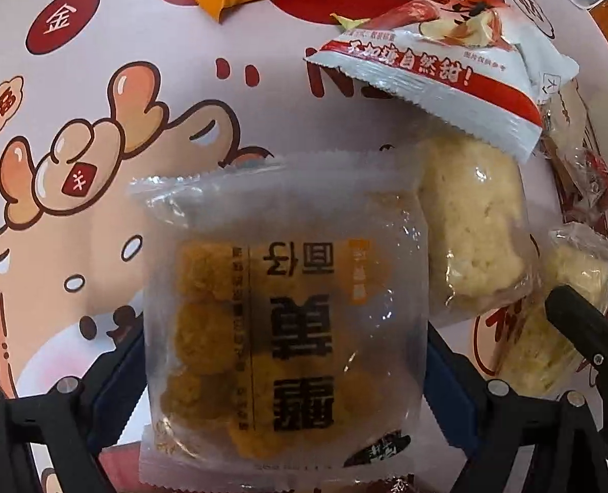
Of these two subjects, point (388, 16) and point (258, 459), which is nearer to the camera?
point (258, 459)

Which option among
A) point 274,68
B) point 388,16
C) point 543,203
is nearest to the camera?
point 388,16

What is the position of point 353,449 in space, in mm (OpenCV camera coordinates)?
(16, 60, 78)

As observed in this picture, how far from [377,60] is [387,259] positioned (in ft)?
0.24

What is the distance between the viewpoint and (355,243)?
0.09 m

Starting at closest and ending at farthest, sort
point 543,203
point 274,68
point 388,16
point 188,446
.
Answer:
1. point 188,446
2. point 388,16
3. point 274,68
4. point 543,203

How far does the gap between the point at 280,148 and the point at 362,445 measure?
0.12 metres

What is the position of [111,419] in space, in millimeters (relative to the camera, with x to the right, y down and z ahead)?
(-52, 50, 66)

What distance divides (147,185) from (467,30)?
0.455 feet

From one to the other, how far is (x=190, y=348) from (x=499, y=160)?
14.2 centimetres

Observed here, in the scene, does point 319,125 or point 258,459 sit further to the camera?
point 319,125

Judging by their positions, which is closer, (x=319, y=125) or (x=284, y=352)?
(x=284, y=352)

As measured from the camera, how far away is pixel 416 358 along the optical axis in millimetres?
86

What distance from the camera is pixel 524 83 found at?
0.224 ft

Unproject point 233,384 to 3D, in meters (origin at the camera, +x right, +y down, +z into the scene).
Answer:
(-0.018, 0.036, 0.075)

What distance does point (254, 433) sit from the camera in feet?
0.24

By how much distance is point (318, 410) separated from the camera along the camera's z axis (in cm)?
7.7

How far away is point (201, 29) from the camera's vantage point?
128 millimetres

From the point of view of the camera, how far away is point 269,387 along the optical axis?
0.08m

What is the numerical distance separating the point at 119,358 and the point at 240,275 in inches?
1.81

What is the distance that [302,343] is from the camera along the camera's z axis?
7.8 centimetres

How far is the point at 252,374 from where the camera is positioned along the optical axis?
7.5 centimetres

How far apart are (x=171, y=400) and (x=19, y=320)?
0.320 ft
